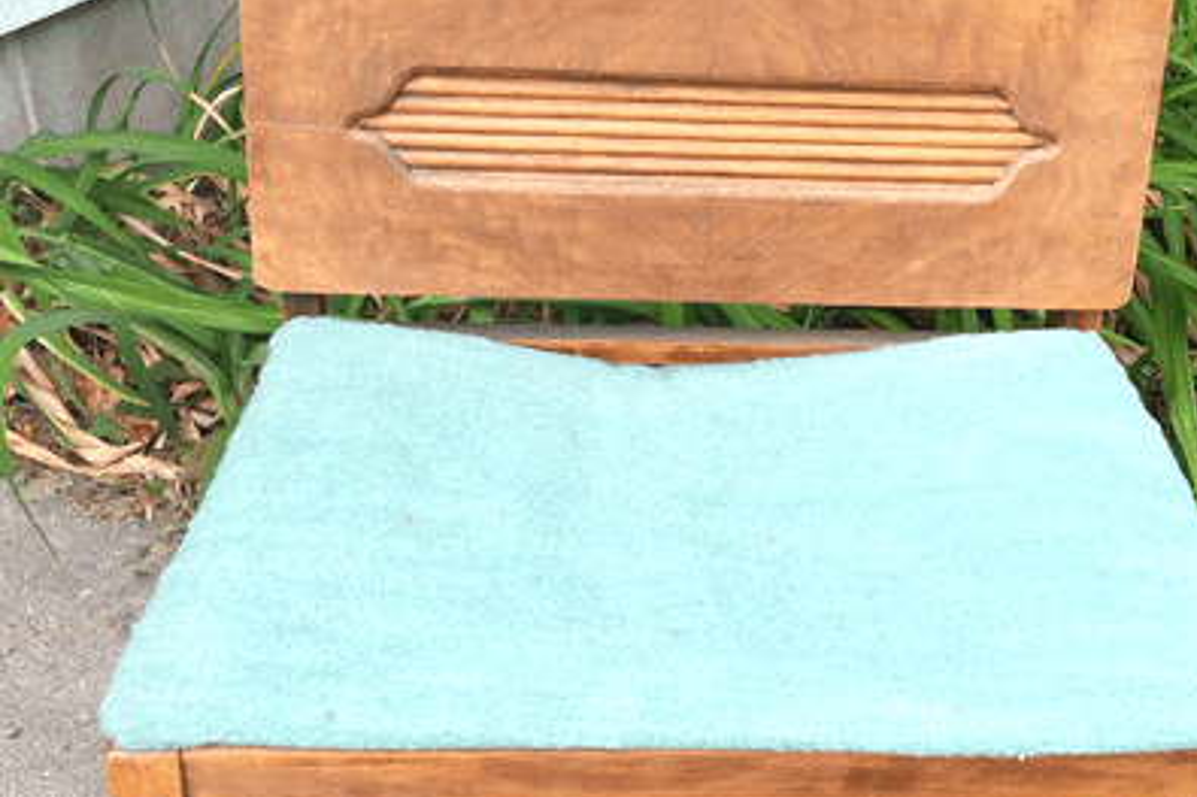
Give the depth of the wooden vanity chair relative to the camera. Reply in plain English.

Roughly 4.0 feet from the viewpoint.

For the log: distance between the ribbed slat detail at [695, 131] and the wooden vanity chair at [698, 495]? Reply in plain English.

They're about 0.7 feet apart.

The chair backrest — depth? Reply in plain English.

The camera is 4.3 feet from the chair backrest.

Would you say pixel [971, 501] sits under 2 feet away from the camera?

no

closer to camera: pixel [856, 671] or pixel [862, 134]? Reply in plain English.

The nearer one is pixel [856, 671].

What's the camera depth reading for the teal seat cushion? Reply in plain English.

Maybe 3.8 feet.

